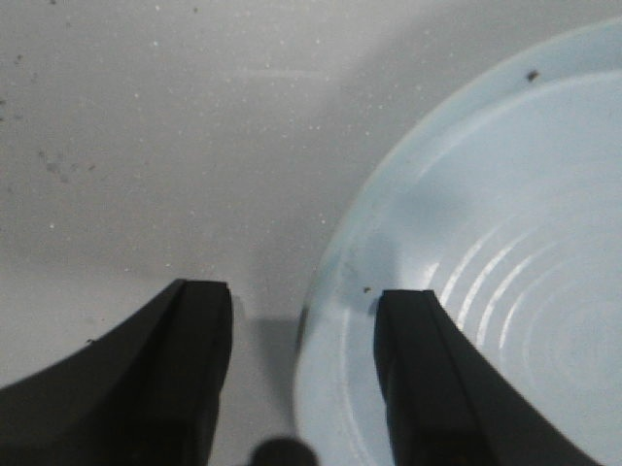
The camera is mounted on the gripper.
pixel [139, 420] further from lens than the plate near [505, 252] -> No.
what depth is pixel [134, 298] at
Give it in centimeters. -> Roughly 13.6 cm.
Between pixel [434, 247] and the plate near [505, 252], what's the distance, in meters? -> Roughly 0.021 m.
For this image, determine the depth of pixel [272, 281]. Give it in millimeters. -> Roughly 138 mm.
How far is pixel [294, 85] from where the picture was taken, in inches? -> Roughly 5.0 in.
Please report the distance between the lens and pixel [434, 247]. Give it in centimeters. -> Roughly 13.7 cm.
